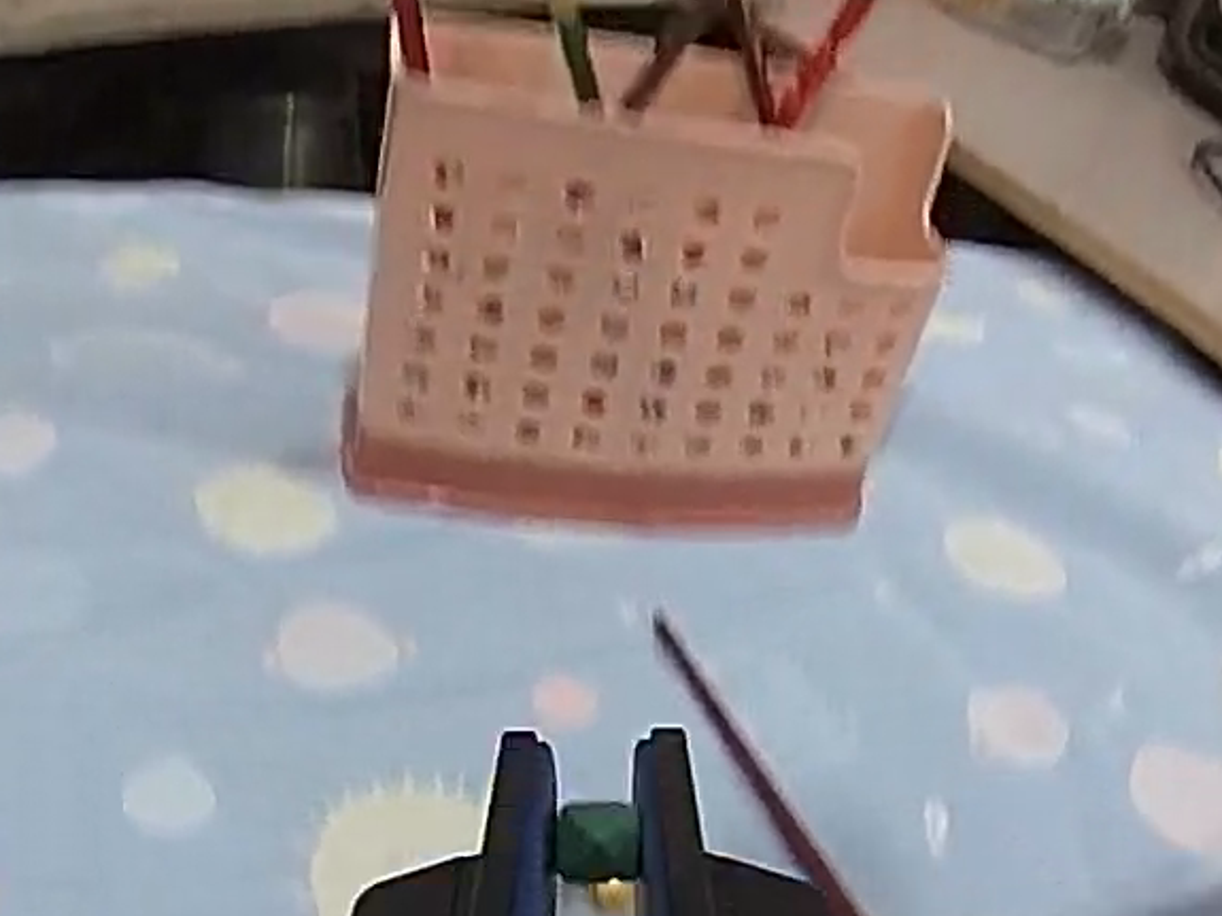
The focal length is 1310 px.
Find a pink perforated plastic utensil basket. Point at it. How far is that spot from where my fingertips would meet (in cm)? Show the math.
Where the fingertips would meet: pixel (589, 769), depth ≈ 13.1 cm
Pink perforated plastic utensil basket: pixel (666, 319), depth ≈ 40.0 cm
Forward = object depth - fingertip depth = 40.0 - 13.1 = 26.9 cm
Right of the fingertips ≈ 2.3 cm
Down from the fingertips ≈ -6.8 cm
Total distance = √(forward² + right² + down²) = √(26.9² + 2.3² + (-6.8)²) = 27.8 cm
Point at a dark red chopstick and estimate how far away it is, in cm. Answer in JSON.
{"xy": [404, 11], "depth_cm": 33.5}
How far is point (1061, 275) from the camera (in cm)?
68.6
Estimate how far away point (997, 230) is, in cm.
72.4
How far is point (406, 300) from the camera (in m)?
0.391
